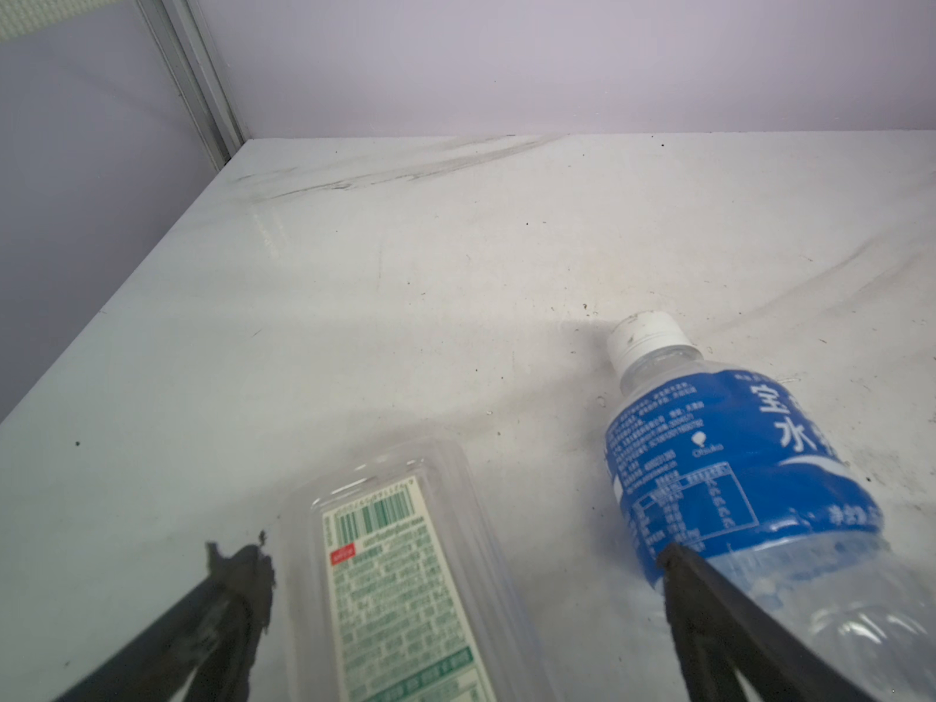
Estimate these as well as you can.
- Which way across the photo must the green-printed label at [398, 582] be dragged so that it reaches the blue-labelled bottle at [733, 463]? Answer right or left.
- right
- Direction in the image for moving the green-printed label at [398, 582] to the blue-labelled bottle at [733, 463]? Answer up or down.
- up
